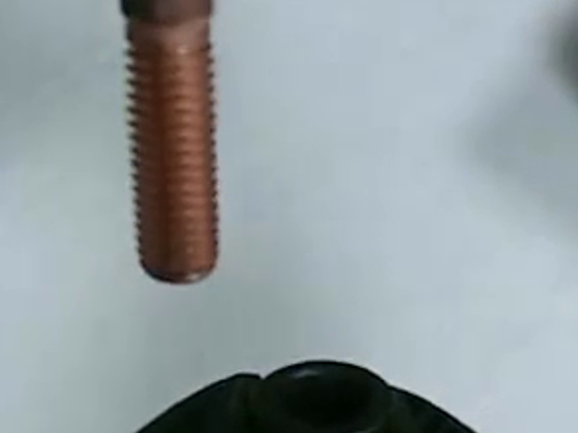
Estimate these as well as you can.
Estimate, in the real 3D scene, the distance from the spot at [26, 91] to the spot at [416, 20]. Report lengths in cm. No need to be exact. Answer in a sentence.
The distance of the spot at [26, 91] from the spot at [416, 20] is about 14 cm.
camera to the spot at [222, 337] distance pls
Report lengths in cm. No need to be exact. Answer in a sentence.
The spot at [222, 337] has a depth from the camera of 27 cm.
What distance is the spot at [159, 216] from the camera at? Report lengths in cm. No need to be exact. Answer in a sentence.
From the viewpoint of this photo, the spot at [159, 216] is 10 cm away.
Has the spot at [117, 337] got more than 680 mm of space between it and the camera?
no
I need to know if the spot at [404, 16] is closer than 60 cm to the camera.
yes
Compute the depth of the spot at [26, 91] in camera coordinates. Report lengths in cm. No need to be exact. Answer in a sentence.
The spot at [26, 91] lies at roughly 34 cm from the camera.
